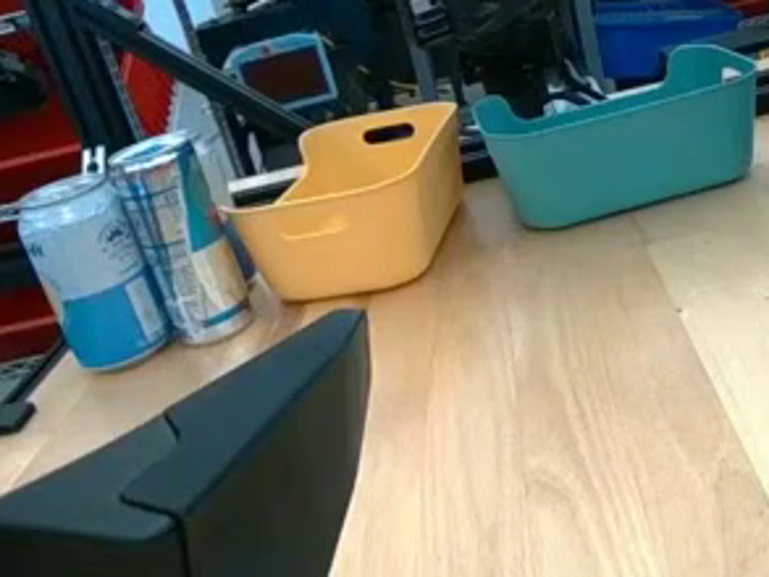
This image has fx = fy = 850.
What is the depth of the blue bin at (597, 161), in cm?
60.0
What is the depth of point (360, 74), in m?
2.868
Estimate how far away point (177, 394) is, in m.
0.512
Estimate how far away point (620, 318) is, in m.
0.482
